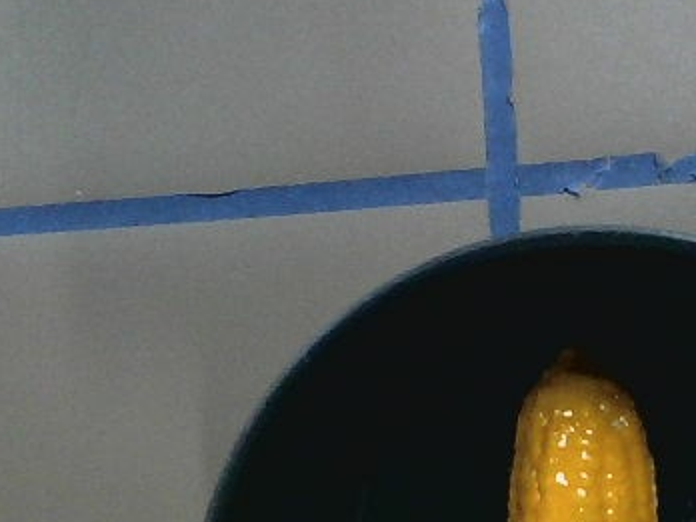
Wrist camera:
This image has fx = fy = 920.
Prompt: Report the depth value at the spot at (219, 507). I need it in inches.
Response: 8.4 in from the camera.

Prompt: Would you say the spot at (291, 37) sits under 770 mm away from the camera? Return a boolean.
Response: True

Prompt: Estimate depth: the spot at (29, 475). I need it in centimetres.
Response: Looks like 32.5 cm.

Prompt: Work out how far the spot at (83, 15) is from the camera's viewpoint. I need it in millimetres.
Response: The depth is 341 mm.

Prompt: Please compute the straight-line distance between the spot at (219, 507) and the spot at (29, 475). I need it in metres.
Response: roughly 0.138 m

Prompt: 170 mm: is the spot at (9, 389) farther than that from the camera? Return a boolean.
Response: True

